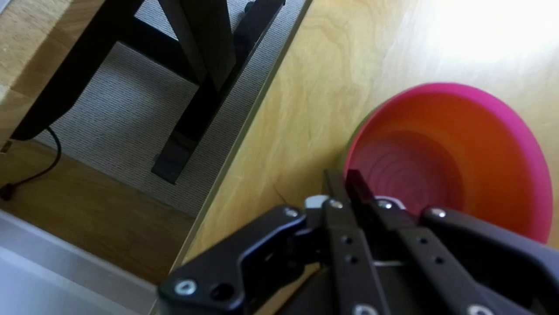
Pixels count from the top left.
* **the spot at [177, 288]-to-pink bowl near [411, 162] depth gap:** 5.0 in
